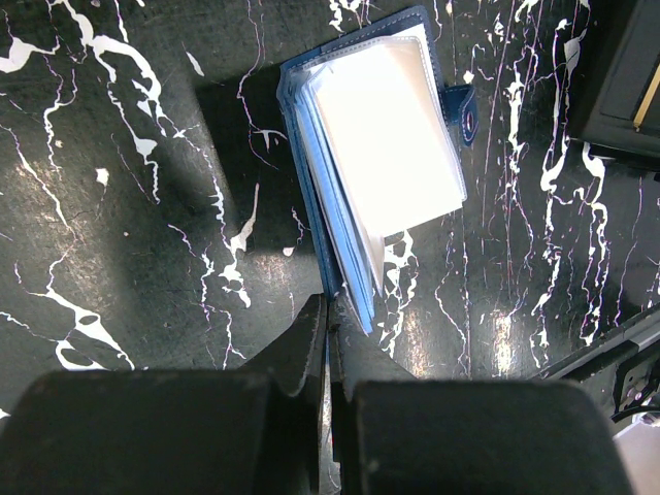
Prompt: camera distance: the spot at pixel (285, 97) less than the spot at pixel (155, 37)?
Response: Yes

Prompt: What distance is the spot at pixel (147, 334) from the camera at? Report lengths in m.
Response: 0.194 metres

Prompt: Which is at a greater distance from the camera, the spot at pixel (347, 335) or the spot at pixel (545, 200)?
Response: The spot at pixel (545, 200)

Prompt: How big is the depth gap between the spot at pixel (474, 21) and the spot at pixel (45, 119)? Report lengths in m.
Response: 0.059 metres

